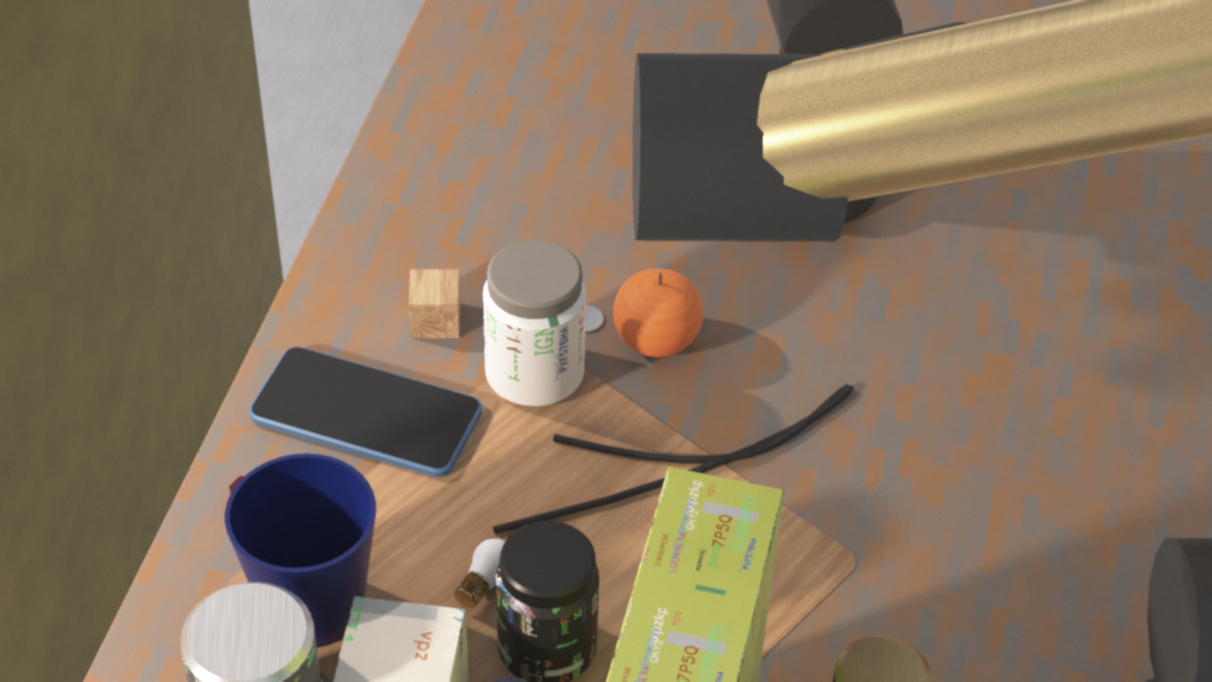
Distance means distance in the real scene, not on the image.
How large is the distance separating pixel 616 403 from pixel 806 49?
274 millimetres

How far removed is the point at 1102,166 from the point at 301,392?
0.638m

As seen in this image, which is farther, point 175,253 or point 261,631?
point 175,253

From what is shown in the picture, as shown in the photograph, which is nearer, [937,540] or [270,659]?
[270,659]

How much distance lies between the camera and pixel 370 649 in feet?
4.031

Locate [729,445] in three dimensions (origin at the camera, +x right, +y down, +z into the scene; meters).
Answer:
(0.083, 0.070, 1.435)

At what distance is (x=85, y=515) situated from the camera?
6.246 ft

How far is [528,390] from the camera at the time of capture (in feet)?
4.707

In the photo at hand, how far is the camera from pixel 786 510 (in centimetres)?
139.7

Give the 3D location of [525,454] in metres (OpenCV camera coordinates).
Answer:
(-0.053, 0.075, 1.425)

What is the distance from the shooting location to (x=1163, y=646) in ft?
3.791

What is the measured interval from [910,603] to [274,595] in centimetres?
40.6

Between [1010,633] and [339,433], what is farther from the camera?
[339,433]

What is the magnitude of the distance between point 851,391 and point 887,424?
3.5cm

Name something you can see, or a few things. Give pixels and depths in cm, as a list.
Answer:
- bulb (480, 574): 132.9 cm
- jar (534, 323): 139.1 cm

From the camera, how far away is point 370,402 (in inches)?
56.77

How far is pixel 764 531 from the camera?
110.9 centimetres

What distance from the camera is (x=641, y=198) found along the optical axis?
1045 millimetres
